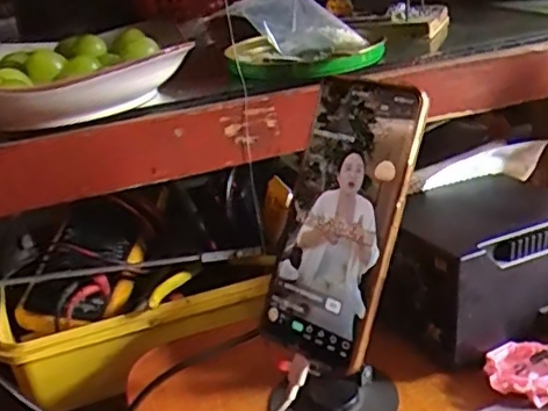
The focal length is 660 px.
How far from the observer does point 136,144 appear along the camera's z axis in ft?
1.528

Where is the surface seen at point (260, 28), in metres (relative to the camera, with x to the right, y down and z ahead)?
(-0.012, -0.156, 0.585)

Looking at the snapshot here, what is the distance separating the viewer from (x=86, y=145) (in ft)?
1.500

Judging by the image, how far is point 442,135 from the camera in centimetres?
86.9

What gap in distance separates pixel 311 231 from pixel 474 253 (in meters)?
0.104

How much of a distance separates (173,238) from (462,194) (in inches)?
11.41

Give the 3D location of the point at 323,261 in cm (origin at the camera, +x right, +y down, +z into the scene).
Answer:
(2.9, 3.3, 38.8)

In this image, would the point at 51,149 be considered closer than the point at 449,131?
Yes

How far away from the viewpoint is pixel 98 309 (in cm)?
57.9

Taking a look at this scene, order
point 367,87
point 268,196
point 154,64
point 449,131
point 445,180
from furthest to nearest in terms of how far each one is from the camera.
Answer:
point 449,131
point 268,196
point 445,180
point 154,64
point 367,87

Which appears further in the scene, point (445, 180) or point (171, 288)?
point (171, 288)

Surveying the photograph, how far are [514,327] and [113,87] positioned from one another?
31.4 centimetres

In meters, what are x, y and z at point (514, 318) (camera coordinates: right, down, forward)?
(0.165, 0.078, 0.445)

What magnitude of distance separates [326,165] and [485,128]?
1.464 feet

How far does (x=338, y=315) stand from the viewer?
377 mm

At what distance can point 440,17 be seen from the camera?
2.057 ft

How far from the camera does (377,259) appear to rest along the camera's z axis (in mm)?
365

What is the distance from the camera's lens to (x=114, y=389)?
0.558 meters

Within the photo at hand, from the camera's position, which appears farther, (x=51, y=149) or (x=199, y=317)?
(x=199, y=317)

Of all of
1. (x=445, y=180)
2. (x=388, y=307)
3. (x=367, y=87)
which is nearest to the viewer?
(x=367, y=87)

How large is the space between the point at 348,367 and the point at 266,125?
203mm

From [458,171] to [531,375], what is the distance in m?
0.187

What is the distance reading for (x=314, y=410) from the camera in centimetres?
42.1
